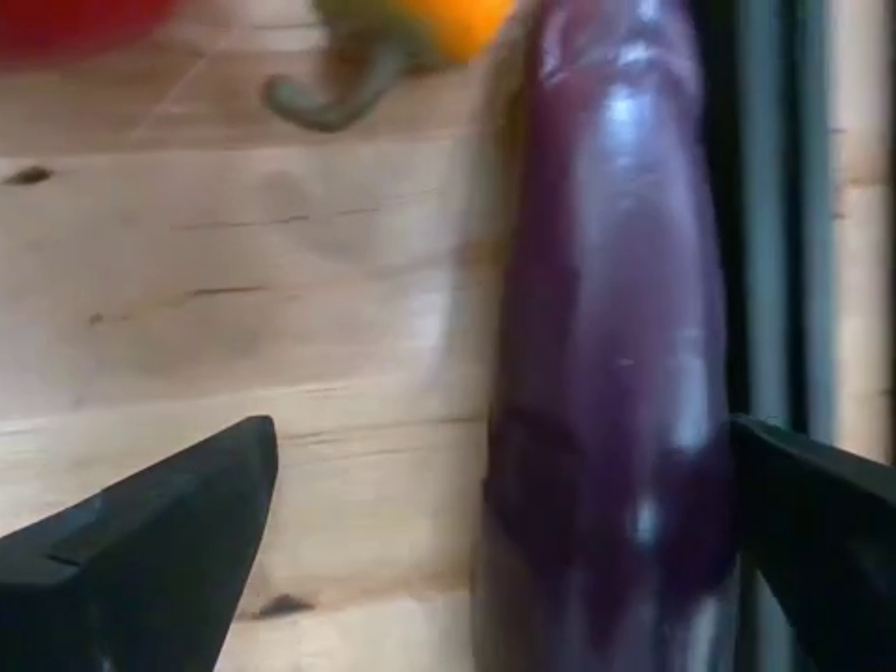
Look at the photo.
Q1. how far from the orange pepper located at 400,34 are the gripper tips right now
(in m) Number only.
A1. 0.070

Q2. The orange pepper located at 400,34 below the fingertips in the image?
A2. no

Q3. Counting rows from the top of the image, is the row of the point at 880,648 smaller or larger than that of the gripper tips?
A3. larger

